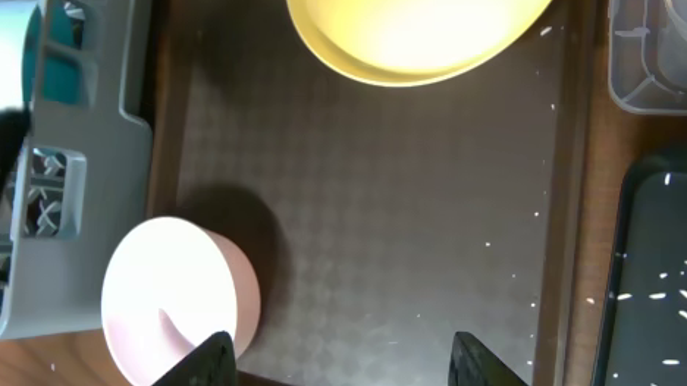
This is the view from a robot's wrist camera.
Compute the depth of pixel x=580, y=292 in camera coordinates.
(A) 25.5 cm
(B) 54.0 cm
A
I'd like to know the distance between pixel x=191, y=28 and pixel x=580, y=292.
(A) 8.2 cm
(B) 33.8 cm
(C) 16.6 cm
B
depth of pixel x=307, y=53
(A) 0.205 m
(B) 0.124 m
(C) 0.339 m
C
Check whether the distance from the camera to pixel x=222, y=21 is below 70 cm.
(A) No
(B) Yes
B
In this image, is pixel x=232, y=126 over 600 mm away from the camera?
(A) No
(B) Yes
A
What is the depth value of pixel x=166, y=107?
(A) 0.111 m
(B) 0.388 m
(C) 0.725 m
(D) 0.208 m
B
